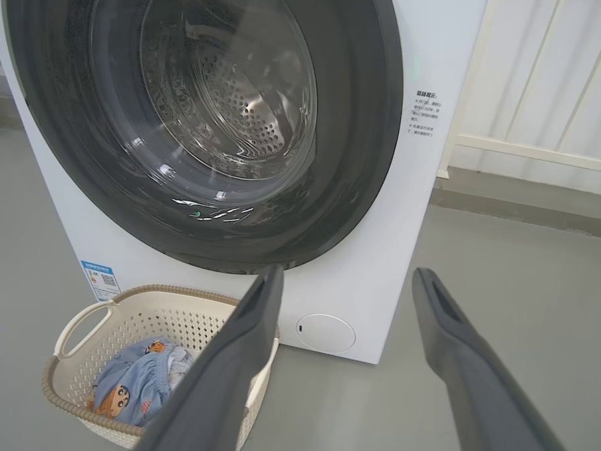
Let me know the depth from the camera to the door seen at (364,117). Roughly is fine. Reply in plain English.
The depth of the door seen at (364,117) is 33 cm.
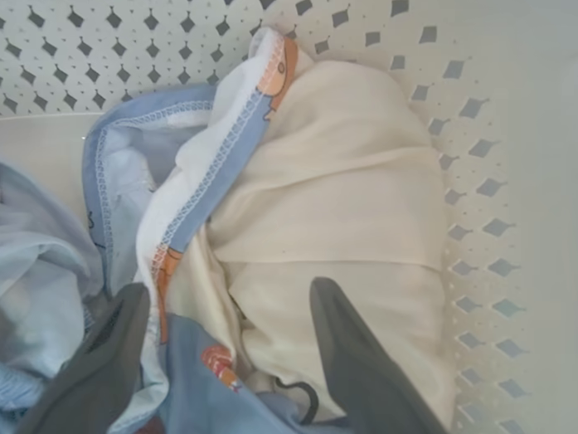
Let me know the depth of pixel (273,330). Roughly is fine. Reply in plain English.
The depth of pixel (273,330) is 14 cm.
